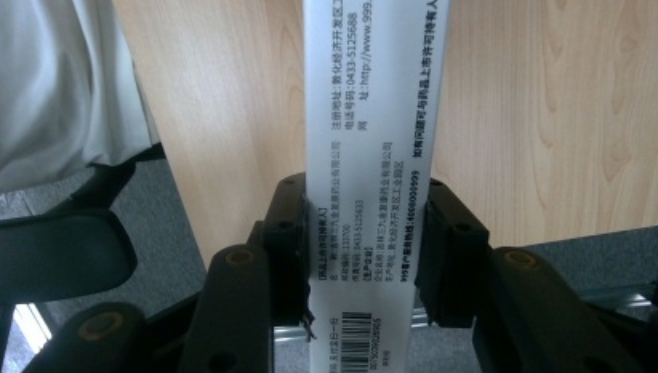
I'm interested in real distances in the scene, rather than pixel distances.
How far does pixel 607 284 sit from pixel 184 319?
59.09 inches

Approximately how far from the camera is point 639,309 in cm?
120.6

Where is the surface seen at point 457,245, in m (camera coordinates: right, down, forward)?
(0.027, 0.013, 0.075)

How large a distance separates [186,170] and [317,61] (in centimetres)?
27.7

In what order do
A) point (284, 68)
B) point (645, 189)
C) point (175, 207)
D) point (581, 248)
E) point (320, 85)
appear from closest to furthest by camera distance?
1. point (320, 85)
2. point (284, 68)
3. point (645, 189)
4. point (175, 207)
5. point (581, 248)

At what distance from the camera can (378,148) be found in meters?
0.080

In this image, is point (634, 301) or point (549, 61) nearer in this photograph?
point (549, 61)

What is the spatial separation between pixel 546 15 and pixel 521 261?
0.297m

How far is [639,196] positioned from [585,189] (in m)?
0.059

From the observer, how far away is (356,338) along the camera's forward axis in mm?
102

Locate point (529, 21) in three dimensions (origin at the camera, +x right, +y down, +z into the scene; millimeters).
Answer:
(163, -134, 284)

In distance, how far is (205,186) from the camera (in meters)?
0.325

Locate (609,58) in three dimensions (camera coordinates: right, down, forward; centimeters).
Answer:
(23.9, -10.9, 29.8)

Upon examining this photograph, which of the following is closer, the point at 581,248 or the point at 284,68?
the point at 284,68

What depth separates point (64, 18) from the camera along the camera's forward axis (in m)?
0.265

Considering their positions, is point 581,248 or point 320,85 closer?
point 320,85

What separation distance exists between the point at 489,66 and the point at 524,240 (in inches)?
7.43

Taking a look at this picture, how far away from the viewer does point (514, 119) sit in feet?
1.036

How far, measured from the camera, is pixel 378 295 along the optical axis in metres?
0.094

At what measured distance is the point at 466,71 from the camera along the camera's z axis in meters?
0.297

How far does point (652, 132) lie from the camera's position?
326mm

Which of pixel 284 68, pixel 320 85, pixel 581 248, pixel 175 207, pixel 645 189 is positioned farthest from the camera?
pixel 581 248

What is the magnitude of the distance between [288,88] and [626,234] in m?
1.284
